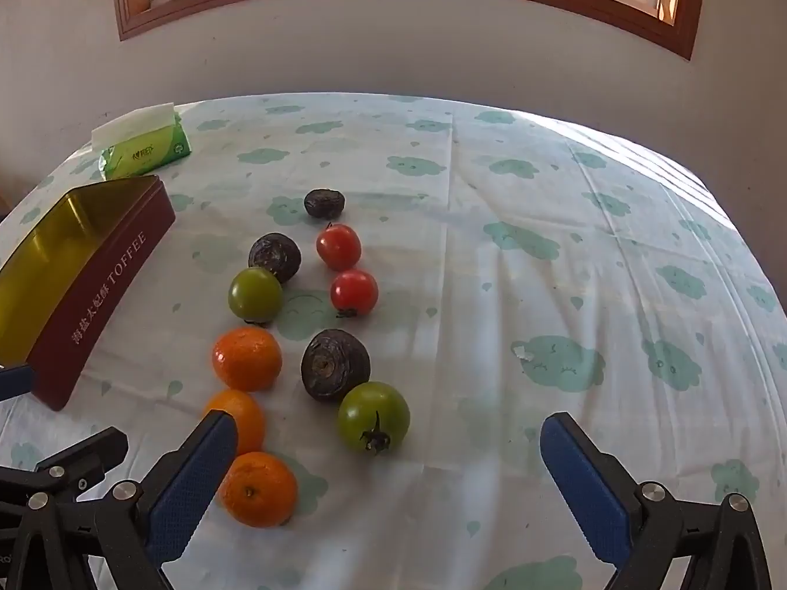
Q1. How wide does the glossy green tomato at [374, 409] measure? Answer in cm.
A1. I'd put it at 3.5 cm.

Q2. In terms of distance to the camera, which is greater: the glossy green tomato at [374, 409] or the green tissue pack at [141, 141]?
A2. Farther: the green tissue pack

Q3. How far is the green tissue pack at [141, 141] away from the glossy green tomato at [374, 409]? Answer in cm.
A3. Estimated: 47.3 cm.

